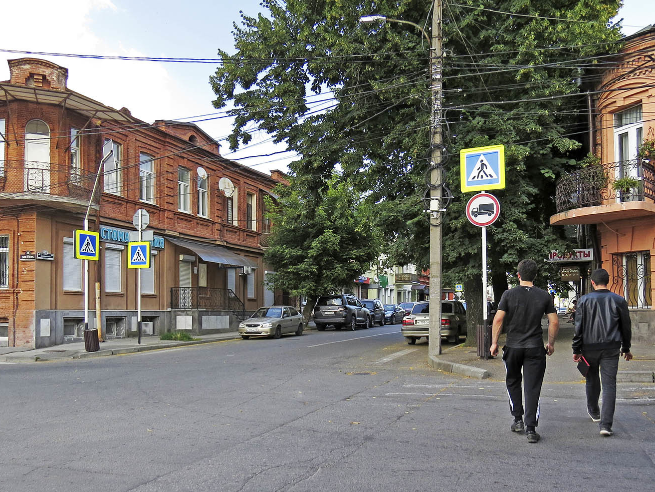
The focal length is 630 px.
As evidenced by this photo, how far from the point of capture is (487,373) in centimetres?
1144

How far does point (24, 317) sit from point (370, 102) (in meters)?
13.6

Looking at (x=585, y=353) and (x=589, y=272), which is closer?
(x=585, y=353)

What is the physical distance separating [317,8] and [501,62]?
6.14 metres

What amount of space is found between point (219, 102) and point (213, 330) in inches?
520

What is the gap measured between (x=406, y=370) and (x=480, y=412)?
5284 mm

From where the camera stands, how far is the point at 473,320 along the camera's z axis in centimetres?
1702

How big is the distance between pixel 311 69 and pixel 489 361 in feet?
32.2

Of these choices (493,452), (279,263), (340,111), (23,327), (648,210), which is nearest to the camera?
(493,452)

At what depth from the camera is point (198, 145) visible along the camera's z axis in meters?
32.2

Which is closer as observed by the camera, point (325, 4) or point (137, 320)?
point (325, 4)

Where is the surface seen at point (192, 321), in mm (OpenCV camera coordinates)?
(-5970, 3341, 28002)

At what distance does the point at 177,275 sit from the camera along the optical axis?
2946cm

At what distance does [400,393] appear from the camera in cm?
975

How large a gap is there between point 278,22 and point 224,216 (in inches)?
651

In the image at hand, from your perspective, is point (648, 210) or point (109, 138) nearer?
point (648, 210)

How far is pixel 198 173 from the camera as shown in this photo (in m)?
31.1

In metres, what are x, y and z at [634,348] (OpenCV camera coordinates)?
(7.00, 2.33, 14.15)

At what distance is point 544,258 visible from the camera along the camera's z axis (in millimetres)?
15731

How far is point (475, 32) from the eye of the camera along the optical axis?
16416 millimetres

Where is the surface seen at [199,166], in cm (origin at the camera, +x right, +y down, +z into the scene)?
(-646, -404, 3197)

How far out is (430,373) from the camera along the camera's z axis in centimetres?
1245

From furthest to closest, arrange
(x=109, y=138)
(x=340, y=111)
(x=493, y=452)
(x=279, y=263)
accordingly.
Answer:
(x=279, y=263) > (x=109, y=138) > (x=340, y=111) > (x=493, y=452)
